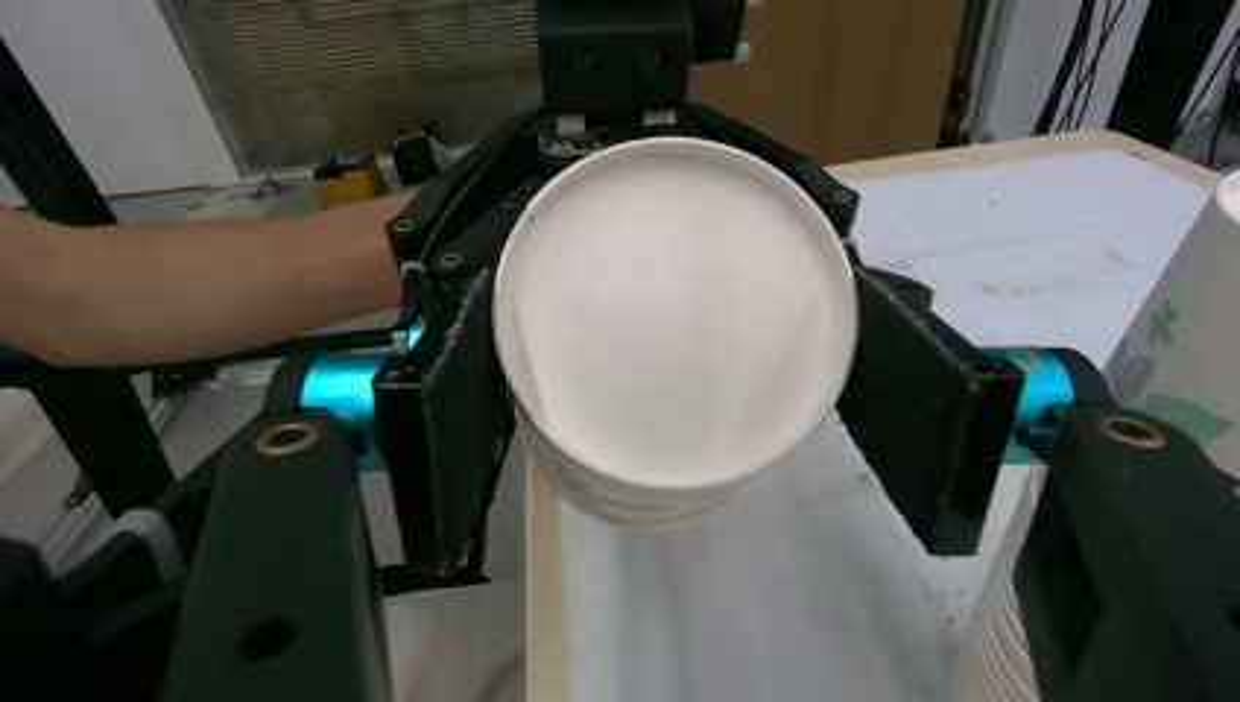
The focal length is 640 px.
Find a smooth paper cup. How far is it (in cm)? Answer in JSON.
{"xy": [677, 296], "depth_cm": 9.8}
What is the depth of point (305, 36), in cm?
215.8
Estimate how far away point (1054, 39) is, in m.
1.753
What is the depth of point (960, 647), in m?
0.214
